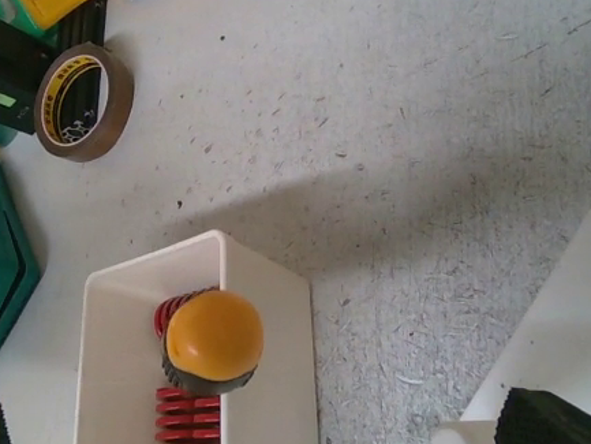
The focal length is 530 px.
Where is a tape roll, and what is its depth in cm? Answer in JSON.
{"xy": [82, 145], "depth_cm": 44.1}
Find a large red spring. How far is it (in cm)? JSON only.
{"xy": [189, 422], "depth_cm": 28.2}
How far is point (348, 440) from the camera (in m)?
0.242
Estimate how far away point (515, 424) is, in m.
0.096
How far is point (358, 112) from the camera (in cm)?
27.9
